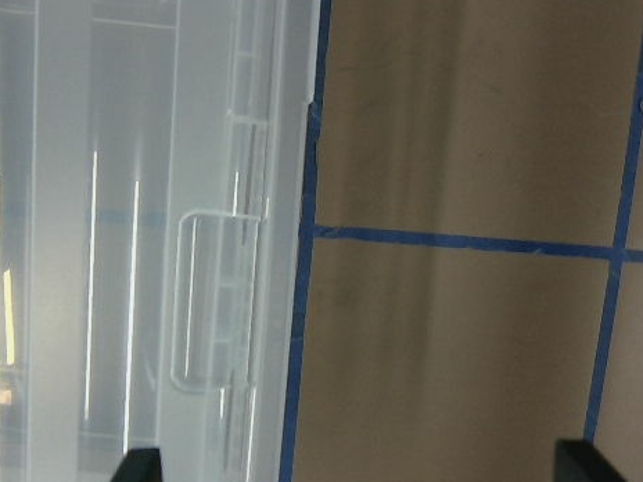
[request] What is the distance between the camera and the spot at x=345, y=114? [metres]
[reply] Its depth is about 0.462 m.
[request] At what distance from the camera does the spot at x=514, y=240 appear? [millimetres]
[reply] It's about 486 mm away.
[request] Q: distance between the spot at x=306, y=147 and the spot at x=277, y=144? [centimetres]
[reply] About 16.8 cm.
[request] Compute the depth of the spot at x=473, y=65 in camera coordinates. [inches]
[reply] I'd estimate 18.2 in.
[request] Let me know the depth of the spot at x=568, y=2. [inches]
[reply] The spot at x=568, y=2 sits about 18.1 in away.
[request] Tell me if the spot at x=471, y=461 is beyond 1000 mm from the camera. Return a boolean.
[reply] false
